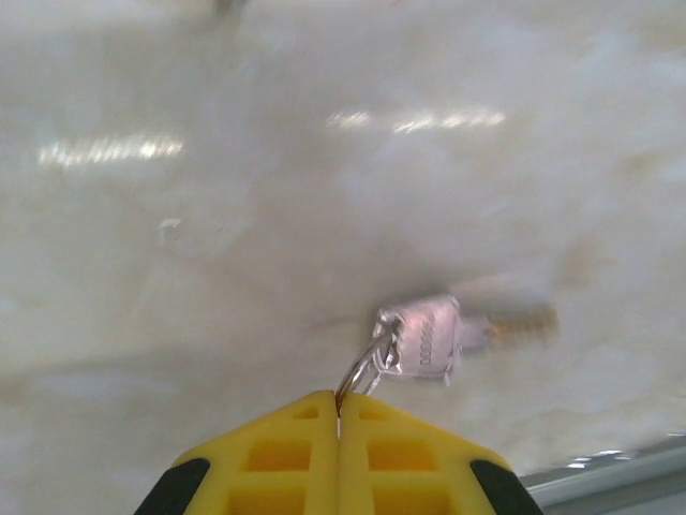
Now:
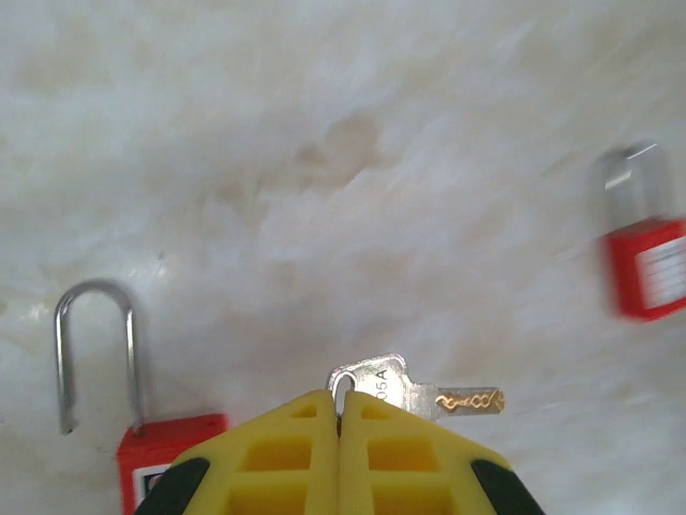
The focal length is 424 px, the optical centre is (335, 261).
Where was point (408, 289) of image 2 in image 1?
out of view
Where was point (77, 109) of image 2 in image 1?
out of view
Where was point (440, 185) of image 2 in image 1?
out of view
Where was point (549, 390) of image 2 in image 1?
out of view
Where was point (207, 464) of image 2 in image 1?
on the gripper
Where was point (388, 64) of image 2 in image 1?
out of view
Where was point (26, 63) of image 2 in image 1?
out of view
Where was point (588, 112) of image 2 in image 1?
out of view
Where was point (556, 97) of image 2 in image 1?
out of view
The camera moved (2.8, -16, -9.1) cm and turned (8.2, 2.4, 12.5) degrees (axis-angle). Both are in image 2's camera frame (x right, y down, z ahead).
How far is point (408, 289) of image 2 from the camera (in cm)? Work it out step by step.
In image 1: out of view, so can't triangulate
Depth by eye ~ 19.4 cm
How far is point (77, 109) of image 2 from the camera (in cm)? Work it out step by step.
In image 1: out of view, so can't triangulate
Depth by eye ~ 15.4 cm
